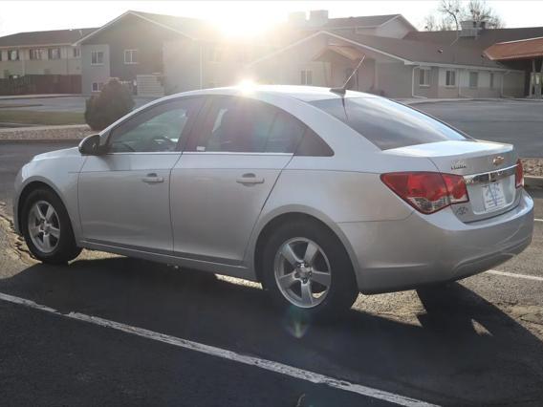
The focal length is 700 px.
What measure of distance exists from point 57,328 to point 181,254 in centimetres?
112

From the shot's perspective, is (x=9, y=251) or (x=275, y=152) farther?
(x=9, y=251)

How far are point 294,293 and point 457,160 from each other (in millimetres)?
1444

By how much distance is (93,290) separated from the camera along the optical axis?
5779mm

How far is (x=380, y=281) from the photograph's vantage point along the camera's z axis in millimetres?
4564

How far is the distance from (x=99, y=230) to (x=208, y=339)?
1.91m

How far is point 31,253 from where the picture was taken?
22.3 ft

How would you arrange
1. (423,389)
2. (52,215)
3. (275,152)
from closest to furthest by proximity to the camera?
(423,389) → (275,152) → (52,215)

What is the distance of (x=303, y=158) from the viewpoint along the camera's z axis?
489cm

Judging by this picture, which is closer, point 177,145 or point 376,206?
point 376,206

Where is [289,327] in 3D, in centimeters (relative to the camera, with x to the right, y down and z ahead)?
(12, 86, 487)

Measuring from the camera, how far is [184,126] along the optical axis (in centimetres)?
565

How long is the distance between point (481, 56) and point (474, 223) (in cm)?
5758

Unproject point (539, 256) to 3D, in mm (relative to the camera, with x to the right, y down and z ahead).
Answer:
(2608, 516, 6825)

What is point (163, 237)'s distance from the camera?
5.62 metres

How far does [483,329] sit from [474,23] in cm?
6749

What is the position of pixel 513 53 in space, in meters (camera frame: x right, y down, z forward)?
(19.51, -12.04, 56.51)

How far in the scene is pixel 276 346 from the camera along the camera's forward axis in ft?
14.8

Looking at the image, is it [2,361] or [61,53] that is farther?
[61,53]

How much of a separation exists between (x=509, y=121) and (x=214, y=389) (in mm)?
24520

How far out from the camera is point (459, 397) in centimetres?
375

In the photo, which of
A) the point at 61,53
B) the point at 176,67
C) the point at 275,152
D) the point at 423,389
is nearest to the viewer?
the point at 423,389

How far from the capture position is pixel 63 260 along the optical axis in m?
6.48
